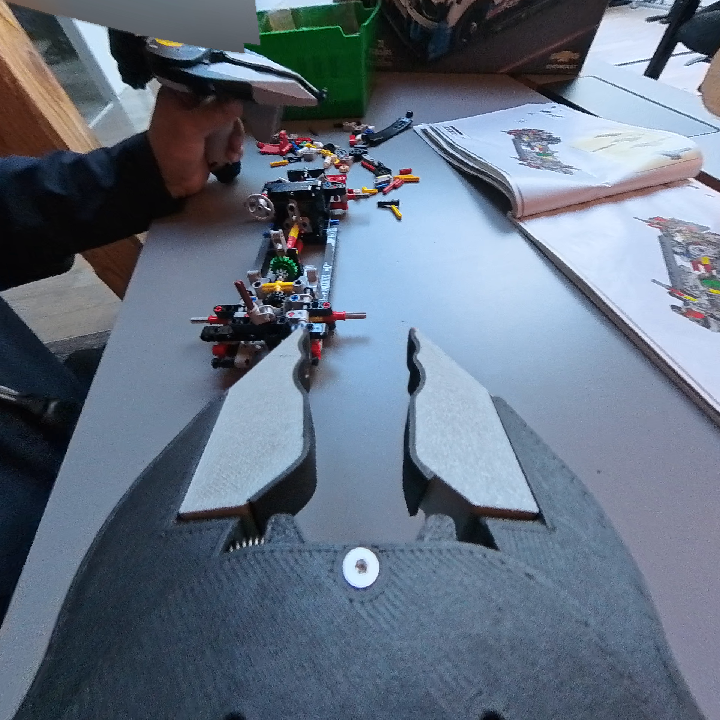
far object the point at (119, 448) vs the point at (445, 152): the point at (445, 152)
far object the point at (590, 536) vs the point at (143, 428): the point at (143, 428)
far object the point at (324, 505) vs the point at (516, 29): the point at (516, 29)
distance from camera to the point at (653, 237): 25.9cm
